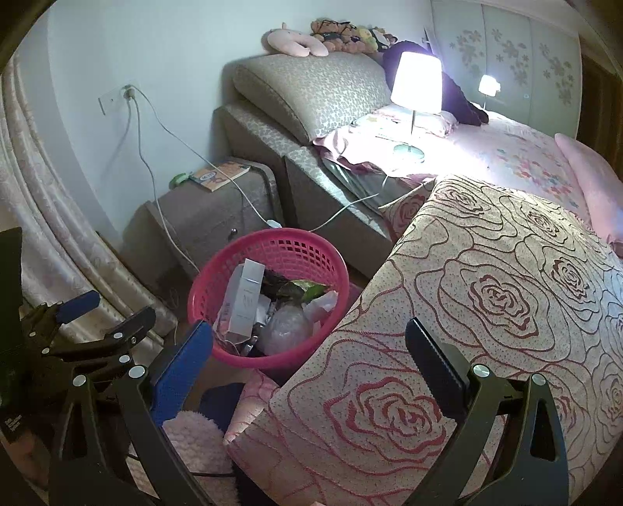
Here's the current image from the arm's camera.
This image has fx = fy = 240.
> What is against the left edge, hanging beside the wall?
It is a light-coloured patterned curtain.
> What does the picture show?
A bedroom with a bed, a lit lamp, a grey nightstand and a pink basket of assorted items, with black gripper parts in the foreground.
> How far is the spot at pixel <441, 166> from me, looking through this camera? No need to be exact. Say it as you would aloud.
sixty-four centimetres
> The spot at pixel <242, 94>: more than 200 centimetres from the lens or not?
nope
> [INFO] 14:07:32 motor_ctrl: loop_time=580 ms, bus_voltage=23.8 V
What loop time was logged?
580 ms
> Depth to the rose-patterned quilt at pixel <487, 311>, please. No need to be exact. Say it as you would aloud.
fifteen centimetres
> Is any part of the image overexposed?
Yes, the glowing lampshade.
